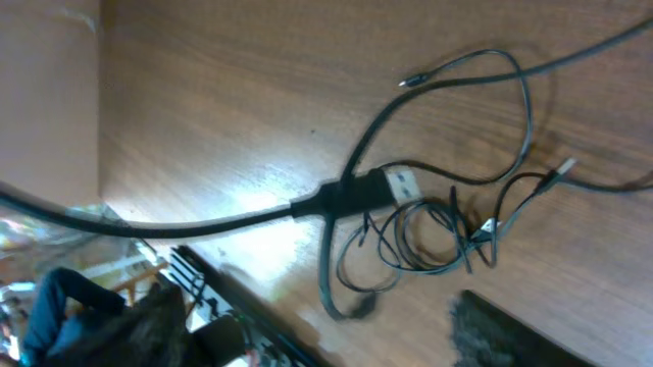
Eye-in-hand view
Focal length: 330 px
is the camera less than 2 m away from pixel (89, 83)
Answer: Yes
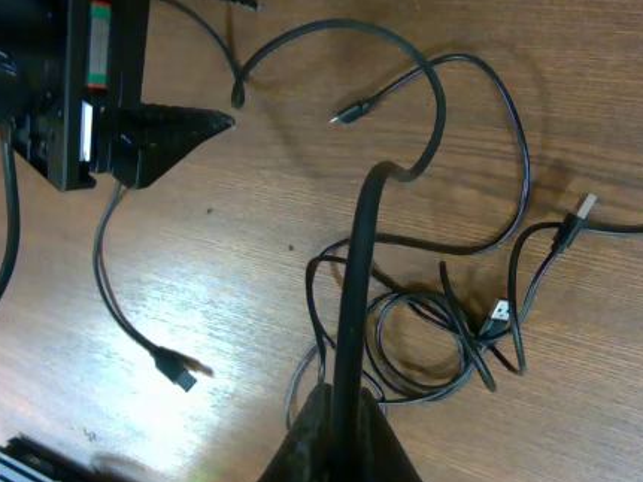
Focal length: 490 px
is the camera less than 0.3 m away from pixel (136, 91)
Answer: Yes
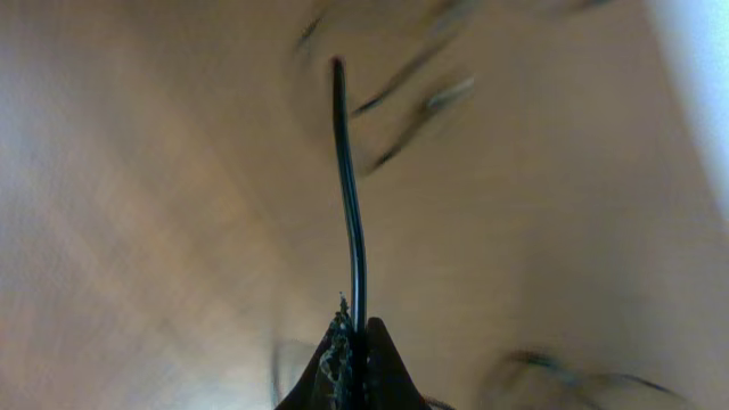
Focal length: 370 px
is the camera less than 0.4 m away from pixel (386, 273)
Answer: Yes
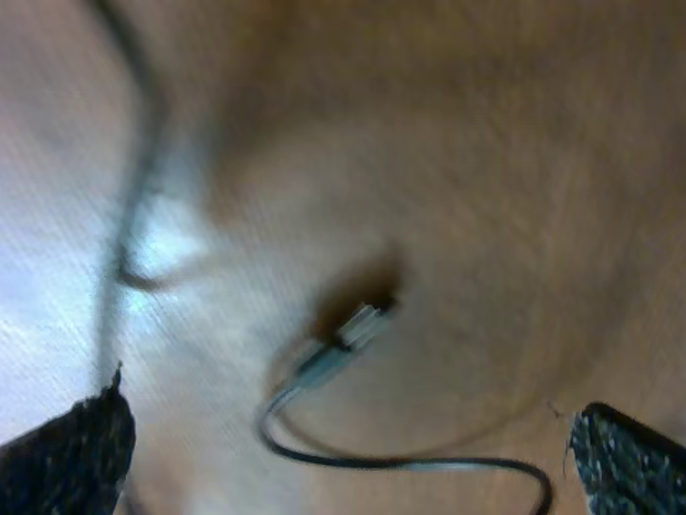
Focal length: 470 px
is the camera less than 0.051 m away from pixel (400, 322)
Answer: No
